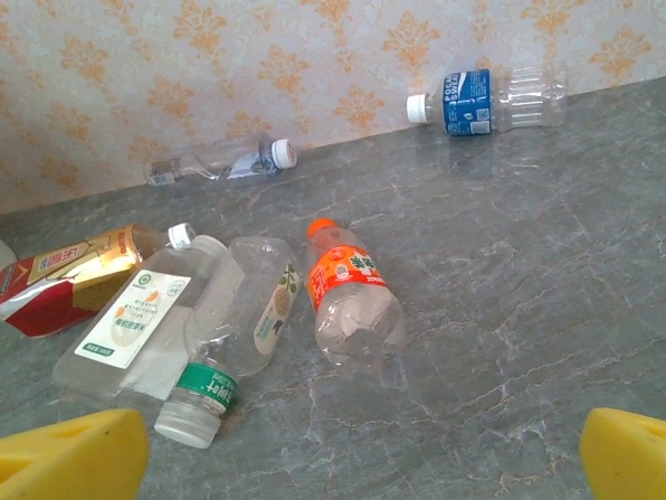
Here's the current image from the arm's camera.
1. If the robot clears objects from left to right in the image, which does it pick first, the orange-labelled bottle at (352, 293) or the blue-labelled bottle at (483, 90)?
The orange-labelled bottle
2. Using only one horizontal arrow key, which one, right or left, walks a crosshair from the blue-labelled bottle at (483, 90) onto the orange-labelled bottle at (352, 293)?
Left
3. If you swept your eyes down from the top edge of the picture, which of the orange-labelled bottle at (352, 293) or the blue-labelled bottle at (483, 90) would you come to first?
The blue-labelled bottle
